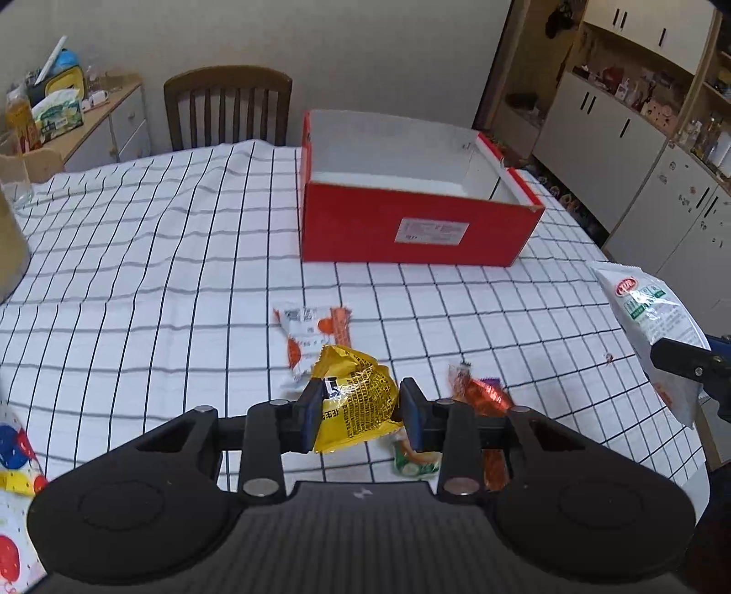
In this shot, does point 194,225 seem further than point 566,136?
No

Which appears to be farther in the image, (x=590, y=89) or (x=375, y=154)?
(x=590, y=89)

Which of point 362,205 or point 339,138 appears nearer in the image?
point 362,205

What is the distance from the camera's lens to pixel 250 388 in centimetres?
27.7

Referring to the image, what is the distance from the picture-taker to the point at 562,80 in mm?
1765

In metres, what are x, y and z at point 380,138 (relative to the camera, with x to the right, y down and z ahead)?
(0.029, -0.247, 0.468)

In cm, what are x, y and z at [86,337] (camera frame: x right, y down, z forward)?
(-28.5, 3.5, 26.8)

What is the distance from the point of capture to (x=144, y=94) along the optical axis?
0.814 metres

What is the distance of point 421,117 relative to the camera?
1.180 metres

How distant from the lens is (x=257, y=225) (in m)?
0.406

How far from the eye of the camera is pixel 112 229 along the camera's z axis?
36.6 cm

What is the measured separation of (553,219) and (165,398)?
0.650 meters

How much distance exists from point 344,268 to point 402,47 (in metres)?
1.025

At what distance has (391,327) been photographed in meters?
0.340

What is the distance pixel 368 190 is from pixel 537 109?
2.783 meters

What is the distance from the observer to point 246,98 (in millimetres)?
935

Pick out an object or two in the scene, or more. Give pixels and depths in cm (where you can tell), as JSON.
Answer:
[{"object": "open red box", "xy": [411, 228], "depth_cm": 35.3}, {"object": "yellow snack packet", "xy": [361, 401], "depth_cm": 13.8}, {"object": "red wrapped snack", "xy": [484, 392]}, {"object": "small green packet", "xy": [413, 459]}]

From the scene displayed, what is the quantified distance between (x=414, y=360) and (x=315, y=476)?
0.467 ft
